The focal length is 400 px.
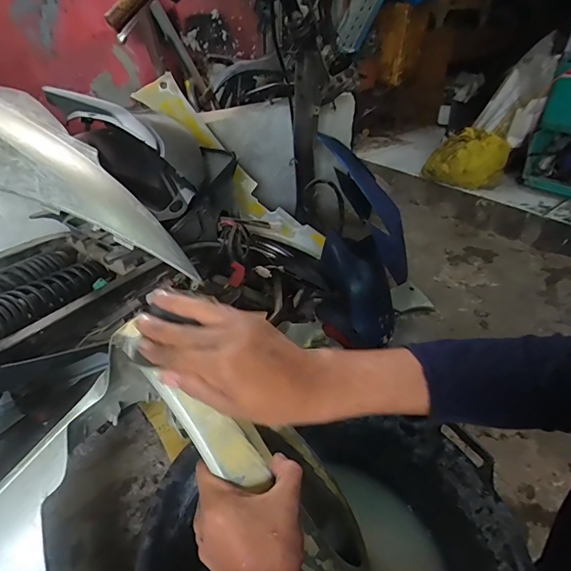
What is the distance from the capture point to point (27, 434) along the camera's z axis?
0.849 metres

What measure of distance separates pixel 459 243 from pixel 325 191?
652 millimetres

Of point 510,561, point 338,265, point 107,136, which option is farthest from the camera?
point 338,265

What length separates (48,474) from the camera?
52.4 centimetres

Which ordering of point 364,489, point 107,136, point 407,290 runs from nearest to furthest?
point 364,489
point 107,136
point 407,290

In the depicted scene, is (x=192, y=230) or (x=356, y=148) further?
(x=356, y=148)

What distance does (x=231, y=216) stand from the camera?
31.69 inches

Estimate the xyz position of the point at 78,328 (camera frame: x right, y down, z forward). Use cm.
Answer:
(-30.4, 6.3, 58.9)

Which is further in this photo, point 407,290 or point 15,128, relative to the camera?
point 407,290

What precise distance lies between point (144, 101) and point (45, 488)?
0.823 metres

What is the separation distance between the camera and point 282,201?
128.8cm

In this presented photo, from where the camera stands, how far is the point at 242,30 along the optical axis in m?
1.659

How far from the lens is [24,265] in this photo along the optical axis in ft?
2.014

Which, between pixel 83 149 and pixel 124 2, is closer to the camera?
pixel 83 149

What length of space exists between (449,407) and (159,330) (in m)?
0.249

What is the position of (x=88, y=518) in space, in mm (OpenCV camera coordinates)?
(-353, 419, 718)

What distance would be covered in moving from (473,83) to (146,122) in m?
2.270

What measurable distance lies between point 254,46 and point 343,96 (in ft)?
2.428

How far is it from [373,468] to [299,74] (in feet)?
2.800

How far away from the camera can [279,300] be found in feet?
2.966

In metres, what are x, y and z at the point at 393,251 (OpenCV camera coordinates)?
(0.303, -0.096, 1.117)

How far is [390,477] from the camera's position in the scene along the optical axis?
0.658m

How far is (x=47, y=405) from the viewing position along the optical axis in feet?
2.568
